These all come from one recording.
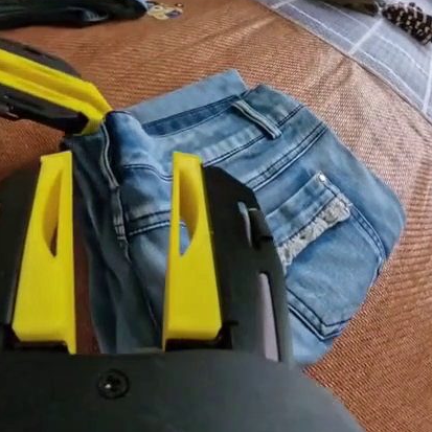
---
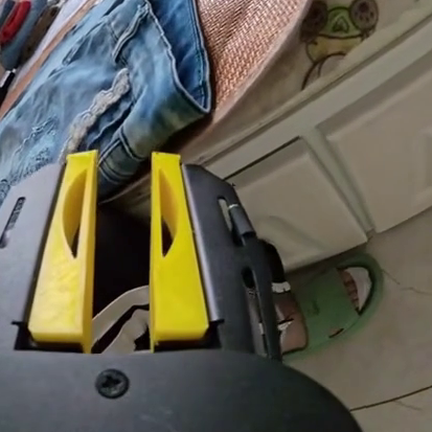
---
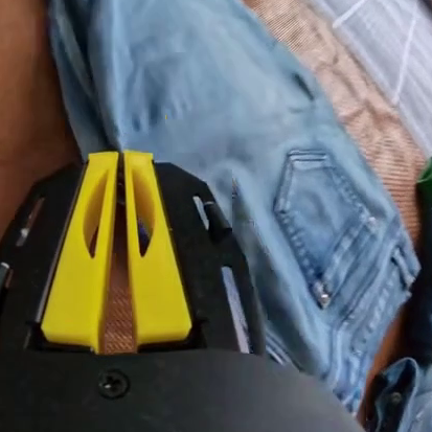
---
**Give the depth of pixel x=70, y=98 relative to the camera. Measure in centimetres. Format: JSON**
{"value_cm": 30.4}

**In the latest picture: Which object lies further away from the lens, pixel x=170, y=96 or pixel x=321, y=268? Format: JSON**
{"value": "pixel x=321, y=268"}

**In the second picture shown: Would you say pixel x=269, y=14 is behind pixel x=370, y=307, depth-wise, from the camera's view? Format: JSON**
{"value": false}

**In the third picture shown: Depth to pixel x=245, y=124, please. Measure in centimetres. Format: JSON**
{"value_cm": 42.3}

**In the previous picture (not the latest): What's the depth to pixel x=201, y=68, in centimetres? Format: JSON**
{"value_cm": 25.9}

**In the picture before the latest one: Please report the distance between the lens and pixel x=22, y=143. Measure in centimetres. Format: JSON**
{"value_cm": 53.4}

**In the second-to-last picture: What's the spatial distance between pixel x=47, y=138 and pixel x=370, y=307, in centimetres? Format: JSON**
{"value_cm": 98.0}

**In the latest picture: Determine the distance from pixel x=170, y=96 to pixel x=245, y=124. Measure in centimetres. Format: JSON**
{"value_cm": 12.5}

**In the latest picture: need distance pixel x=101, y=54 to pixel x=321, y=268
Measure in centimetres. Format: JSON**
{"value_cm": 43.9}

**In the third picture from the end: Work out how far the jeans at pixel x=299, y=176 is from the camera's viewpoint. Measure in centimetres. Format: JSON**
{"value_cm": 46.7}

